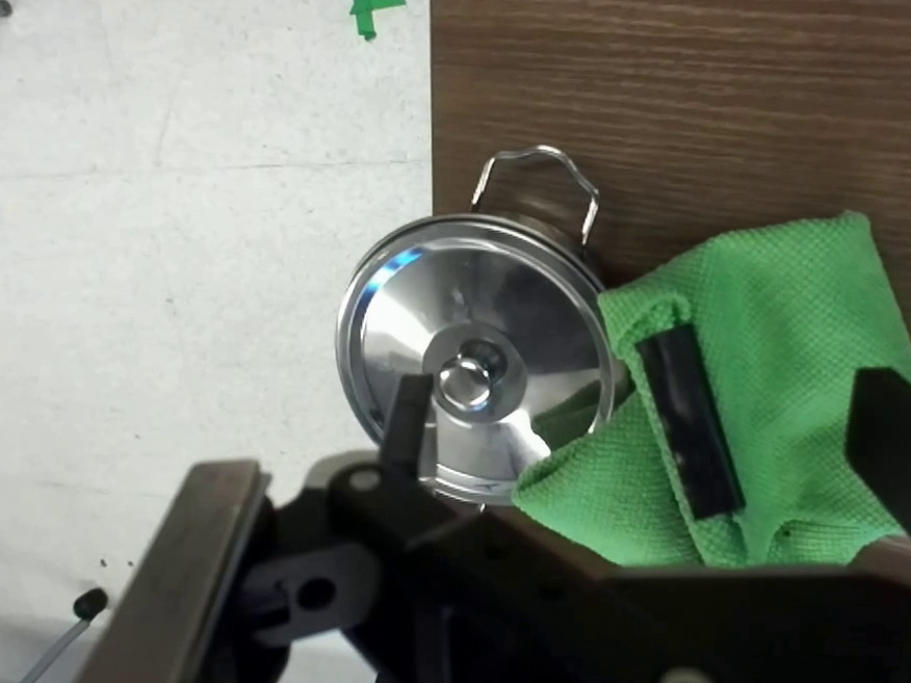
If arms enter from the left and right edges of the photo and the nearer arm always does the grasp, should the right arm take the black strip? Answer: Yes
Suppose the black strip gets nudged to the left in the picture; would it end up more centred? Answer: Yes
